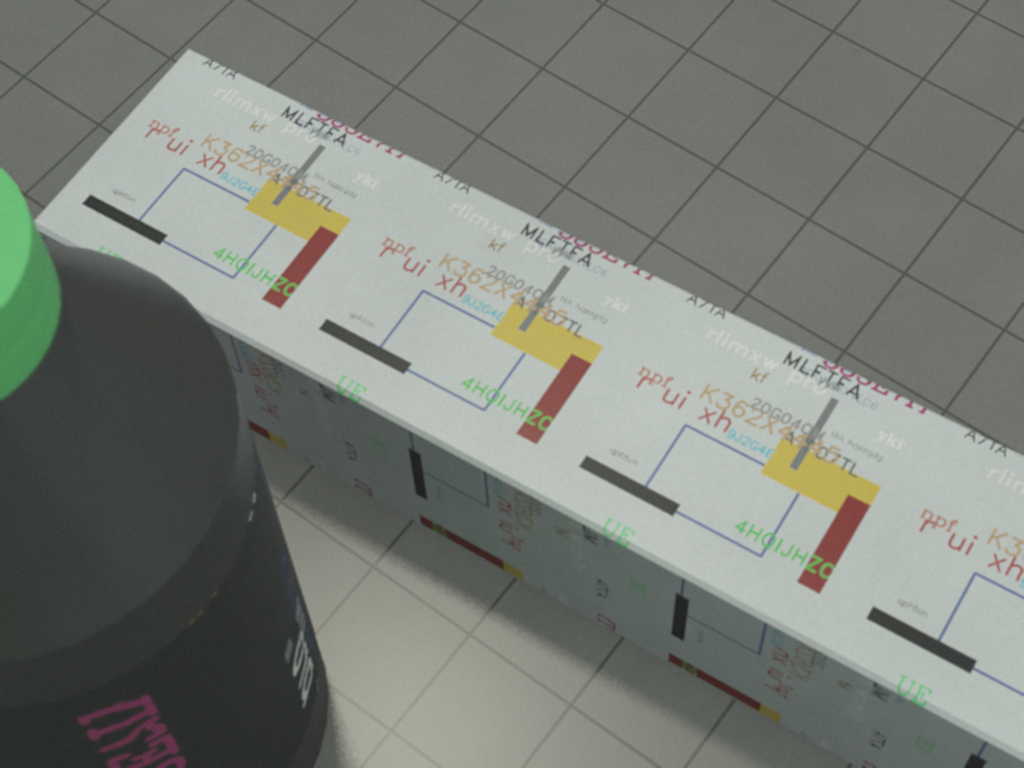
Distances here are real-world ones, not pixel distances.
### Can you measure point column 213, row 656 to point column 10, row 510?
Around 4.7 centimetres.

### distance from camera to point column 454, row 506?
Around 32.1 centimetres.

### Is it point column 778, row 439 or point column 95, row 755 that's closer to the camera?
Point column 95, row 755.

### Nearer to camera: point column 132, row 97, or point column 67, row 761?
Point column 67, row 761.

### 15 centimetres: is point column 213, row 656 farther than that from the camera? True or false?
True.

